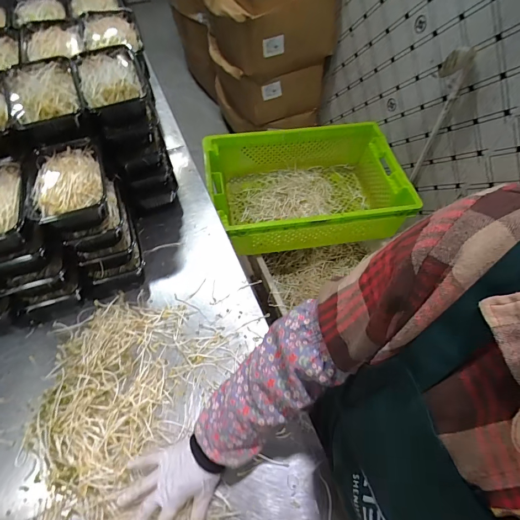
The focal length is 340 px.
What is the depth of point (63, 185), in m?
0.558
